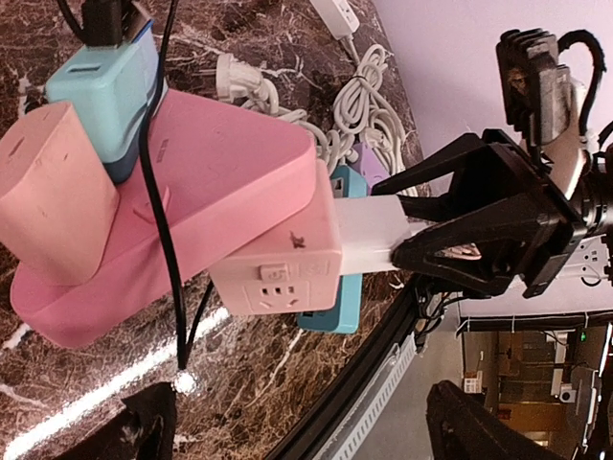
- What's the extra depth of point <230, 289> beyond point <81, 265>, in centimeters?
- 7 cm
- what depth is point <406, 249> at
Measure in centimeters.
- 16 cm
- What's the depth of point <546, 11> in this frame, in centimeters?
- 44 cm
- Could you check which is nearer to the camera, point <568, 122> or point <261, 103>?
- Point <568, 122>
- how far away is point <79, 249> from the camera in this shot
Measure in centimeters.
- 8 cm
